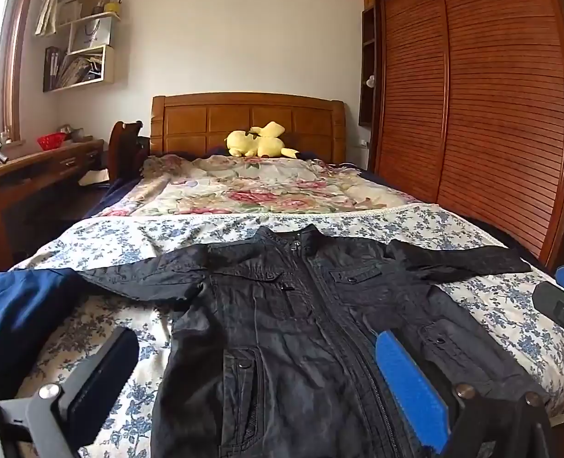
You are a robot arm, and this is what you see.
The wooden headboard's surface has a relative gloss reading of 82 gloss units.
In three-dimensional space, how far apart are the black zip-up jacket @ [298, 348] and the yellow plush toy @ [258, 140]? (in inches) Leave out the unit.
65.8
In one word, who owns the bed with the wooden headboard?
Unknown
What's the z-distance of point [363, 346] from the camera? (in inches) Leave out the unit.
14.4
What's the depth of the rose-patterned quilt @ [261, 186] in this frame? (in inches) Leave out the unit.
55.5
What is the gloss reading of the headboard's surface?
82 gloss units
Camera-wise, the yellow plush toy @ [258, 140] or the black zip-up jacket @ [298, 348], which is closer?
black zip-up jacket
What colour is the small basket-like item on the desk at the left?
Red
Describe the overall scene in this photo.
A bedroom is seen from the foot of a bed, where a dark jacket is spread out over floral bedding and a plush toy rests near the wooden headboard. A desk and wall shelves are on the left, and a large slatted wooden wardrobe is on the right. Parts of robotic grippers show along the bottom edge.
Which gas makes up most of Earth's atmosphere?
Nitrogen makes up most of Earth's atmosphere.
